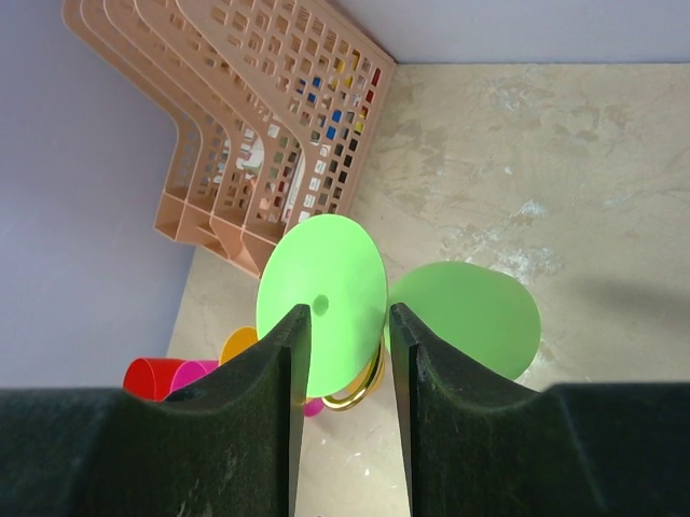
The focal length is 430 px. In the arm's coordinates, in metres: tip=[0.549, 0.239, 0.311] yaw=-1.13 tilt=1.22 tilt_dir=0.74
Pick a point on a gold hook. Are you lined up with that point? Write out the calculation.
Gold hook: pixel (353, 395)
Going straight down, the gripper lands at: (370, 311)
Error right in the picture ~ -0.010 m
Error up in the picture ~ -0.031 m
Picture right, in the arm's axes = (cos(yaw), sin(yaw)) = (cos(-1.13), sin(-1.13)) = (0.427, -0.904)
Picture up, in the arm's axes = (-sin(yaw), cos(yaw)) = (0.904, 0.427)
Move = error right * picture right + error up * picture up = -0.010 * (0.427, -0.904) + (-0.031) * (0.904, 0.427) = (-0.032, -0.004) m
New position = tip + move = (0.549, 0.239) + (-0.032, -0.004) = (0.517, 0.235) m
Distance to move = sqrt((-0.032)**2 + (-0.004)**2) = 0.032 m
Lined up (within 0.02 m)? 0.032 >= 0.02, so no
